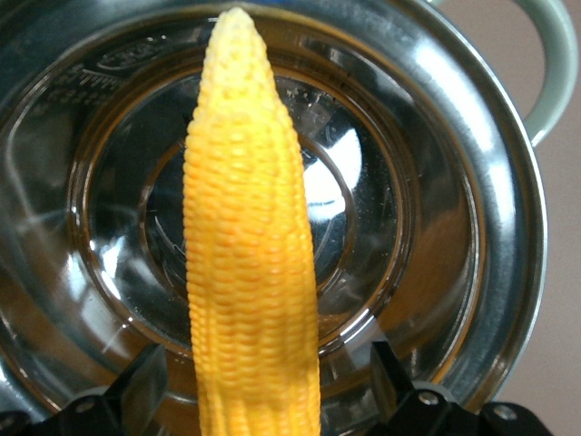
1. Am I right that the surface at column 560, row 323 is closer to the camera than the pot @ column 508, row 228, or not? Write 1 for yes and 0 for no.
0
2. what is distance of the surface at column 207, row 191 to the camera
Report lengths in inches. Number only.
4.9
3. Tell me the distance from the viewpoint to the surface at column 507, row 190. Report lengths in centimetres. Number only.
12.6
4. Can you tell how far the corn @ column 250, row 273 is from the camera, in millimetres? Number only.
130
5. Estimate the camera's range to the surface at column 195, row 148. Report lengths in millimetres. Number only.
125
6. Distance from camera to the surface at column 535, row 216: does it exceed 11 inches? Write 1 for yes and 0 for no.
0
